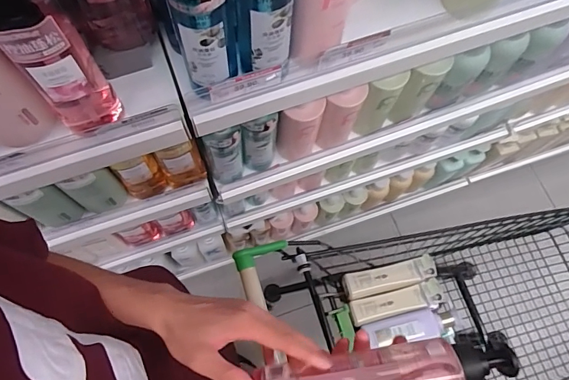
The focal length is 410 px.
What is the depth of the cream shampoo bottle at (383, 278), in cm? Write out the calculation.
Edges: (344, 289), (436, 266)
Actual span ≈ 23.9 cm
Apparent span = √((436 - 344)² + (289 - 266)²) = 95 px
Distance from the camera = focal length · actual span / apparent span = 410 · 23.9 / 95 = 103.1 cm
